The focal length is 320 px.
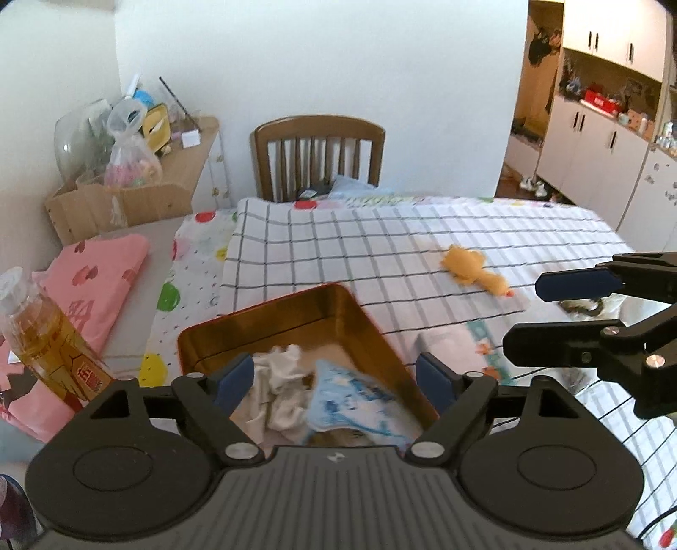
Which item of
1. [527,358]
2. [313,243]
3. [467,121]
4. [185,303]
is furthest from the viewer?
[467,121]

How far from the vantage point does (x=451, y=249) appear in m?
0.445

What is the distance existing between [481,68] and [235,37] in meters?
0.980

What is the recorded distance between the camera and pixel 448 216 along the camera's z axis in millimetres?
567

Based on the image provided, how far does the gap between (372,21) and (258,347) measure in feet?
3.734

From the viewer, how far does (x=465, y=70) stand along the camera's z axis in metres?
1.011

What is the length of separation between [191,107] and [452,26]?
1044 millimetres

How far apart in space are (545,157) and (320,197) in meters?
2.393

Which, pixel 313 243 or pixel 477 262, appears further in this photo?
pixel 313 243

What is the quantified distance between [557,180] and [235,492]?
116.90 inches

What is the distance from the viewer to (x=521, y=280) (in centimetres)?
44.3

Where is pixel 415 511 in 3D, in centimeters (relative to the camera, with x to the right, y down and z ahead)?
(1.3, 3.8, 4.1)

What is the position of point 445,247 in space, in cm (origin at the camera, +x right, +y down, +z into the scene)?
(18.0, -5.7, 49.7)

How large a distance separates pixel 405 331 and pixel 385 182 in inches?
42.16

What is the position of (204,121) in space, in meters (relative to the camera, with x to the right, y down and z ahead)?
(-0.463, -0.567, 0.948)

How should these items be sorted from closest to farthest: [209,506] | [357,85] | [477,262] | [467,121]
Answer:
[209,506] < [477,262] < [357,85] < [467,121]

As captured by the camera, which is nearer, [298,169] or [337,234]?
[337,234]

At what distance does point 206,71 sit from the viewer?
33.53 inches

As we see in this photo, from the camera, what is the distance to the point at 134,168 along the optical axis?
21.28 inches

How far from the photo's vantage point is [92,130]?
46.1cm

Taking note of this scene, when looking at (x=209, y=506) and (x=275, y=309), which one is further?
(x=275, y=309)

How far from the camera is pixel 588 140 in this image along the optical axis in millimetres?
1667

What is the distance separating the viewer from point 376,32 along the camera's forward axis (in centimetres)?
87.1
